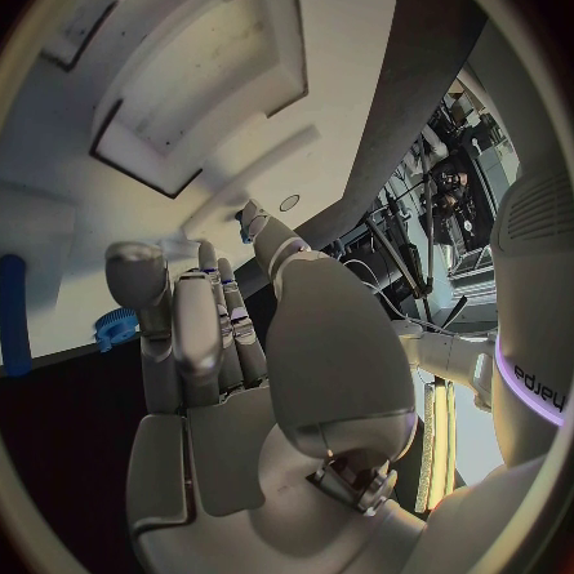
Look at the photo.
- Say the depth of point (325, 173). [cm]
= 16.2
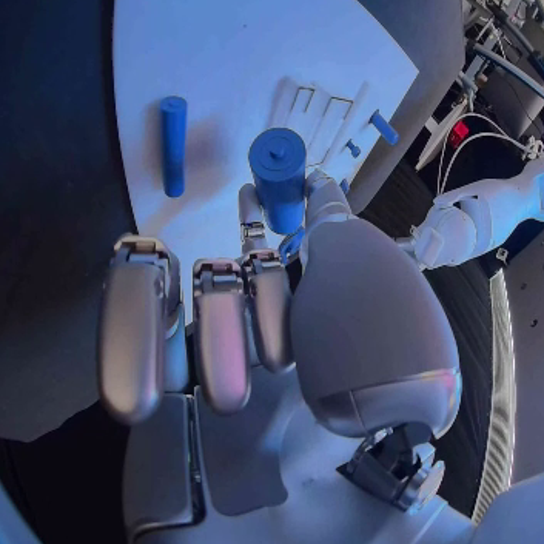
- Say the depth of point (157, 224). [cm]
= 14.8
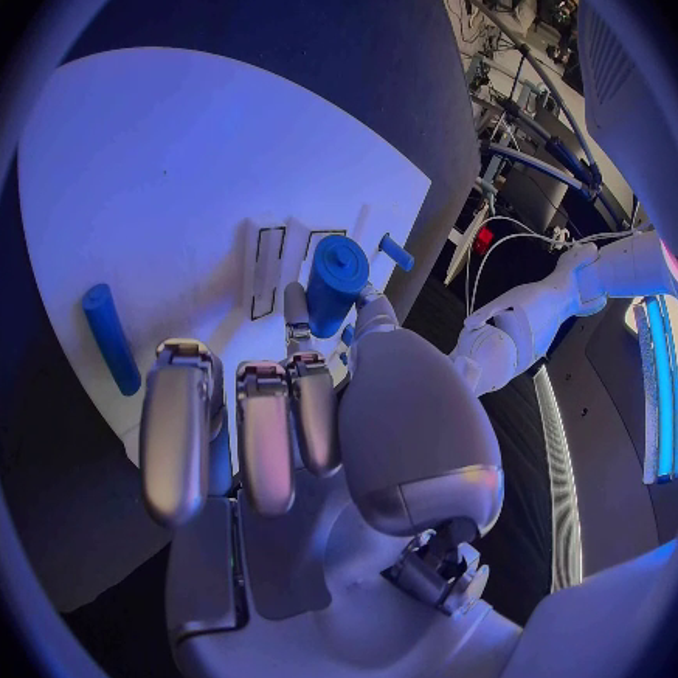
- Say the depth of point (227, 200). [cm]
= 9.0
